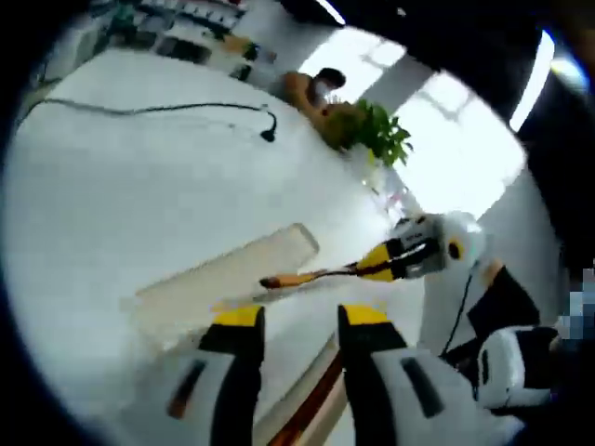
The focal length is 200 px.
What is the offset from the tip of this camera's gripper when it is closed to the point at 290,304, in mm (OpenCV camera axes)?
(-10, 35, 61)

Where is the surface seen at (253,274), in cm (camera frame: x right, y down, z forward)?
(-4.8, 5.2, 17.8)

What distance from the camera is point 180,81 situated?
0.332 metres

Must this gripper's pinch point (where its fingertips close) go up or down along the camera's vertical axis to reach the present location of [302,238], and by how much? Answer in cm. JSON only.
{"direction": "up", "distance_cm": 2.5}

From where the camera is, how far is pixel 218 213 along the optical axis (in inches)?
7.62

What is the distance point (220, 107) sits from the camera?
37.4 cm

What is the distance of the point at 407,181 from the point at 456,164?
0.729 m

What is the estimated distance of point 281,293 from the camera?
7.39 inches

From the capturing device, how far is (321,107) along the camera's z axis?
1148 millimetres

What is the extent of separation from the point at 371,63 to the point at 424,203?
92.19 inches

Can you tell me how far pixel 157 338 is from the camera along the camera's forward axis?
0.268 feet

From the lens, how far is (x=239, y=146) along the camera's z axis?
314 mm

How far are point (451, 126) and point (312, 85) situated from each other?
1.939 m

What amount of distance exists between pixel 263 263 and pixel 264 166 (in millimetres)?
193

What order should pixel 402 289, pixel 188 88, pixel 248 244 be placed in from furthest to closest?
pixel 402 289 → pixel 188 88 → pixel 248 244

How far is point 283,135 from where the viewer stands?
53.0cm

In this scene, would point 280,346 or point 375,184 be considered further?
point 375,184

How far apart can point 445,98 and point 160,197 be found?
3034 mm

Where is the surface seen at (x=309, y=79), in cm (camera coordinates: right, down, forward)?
(4.5, -103.1, 115.6)

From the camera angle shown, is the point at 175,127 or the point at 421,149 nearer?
the point at 175,127

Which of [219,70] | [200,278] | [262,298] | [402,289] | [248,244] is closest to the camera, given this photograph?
[200,278]

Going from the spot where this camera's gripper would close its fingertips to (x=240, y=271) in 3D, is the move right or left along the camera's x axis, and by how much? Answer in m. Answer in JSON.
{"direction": "left", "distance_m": 0.055}

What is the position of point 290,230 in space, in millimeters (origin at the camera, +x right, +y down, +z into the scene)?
(-17, 14, 264)

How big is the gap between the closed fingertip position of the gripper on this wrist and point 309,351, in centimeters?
8.7

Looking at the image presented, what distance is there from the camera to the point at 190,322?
10.7 centimetres

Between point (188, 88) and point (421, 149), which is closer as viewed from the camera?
point (188, 88)

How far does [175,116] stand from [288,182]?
0.792 ft
